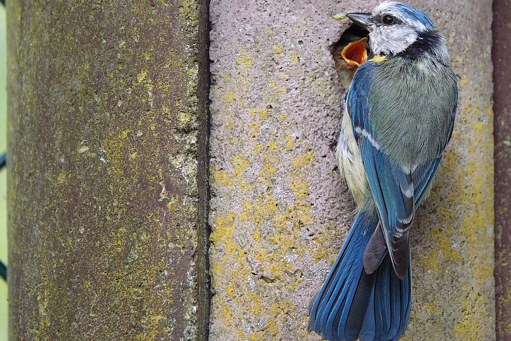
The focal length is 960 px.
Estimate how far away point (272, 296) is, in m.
0.31
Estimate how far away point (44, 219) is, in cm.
31.1
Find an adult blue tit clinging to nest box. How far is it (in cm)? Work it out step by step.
Location: (385, 170)
Endpoints: (360, 339), (410, 7)
Span in pixels = √((410 - 360)² + (339 - 7)²) = 336 px
Real span ≈ 10.9 cm
Distance = focal length × real span / span in pixels = 960 × 10.9 / 336 = 31.1 cm
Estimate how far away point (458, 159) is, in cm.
33.2
